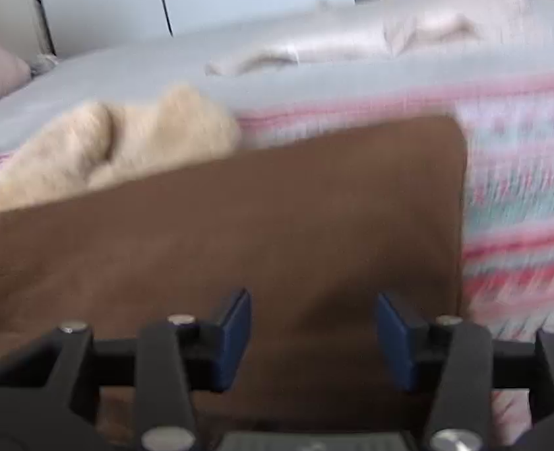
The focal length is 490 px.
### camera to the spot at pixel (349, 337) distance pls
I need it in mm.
174

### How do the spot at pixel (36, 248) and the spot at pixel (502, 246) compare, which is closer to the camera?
spot at pixel (502, 246)

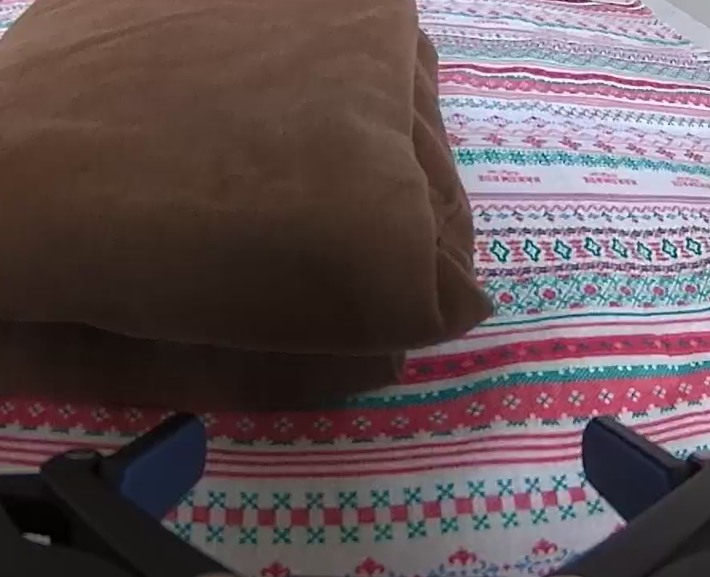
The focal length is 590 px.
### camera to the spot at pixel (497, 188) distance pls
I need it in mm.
321

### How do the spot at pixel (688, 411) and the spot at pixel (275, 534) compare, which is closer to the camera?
spot at pixel (275, 534)

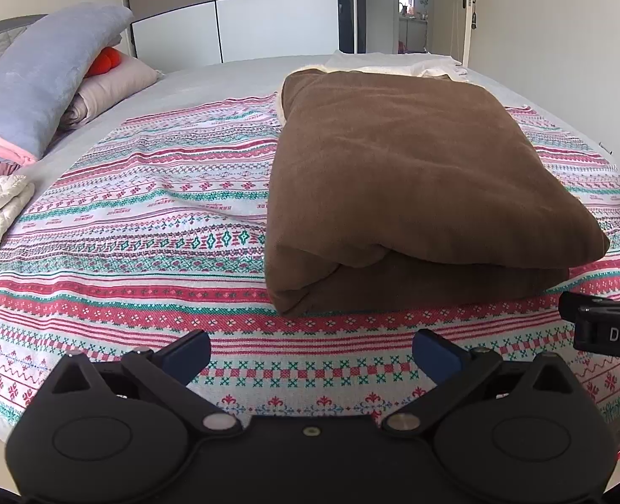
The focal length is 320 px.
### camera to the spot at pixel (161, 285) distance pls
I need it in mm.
247

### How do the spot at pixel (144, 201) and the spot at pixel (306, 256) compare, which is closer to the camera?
spot at pixel (306, 256)

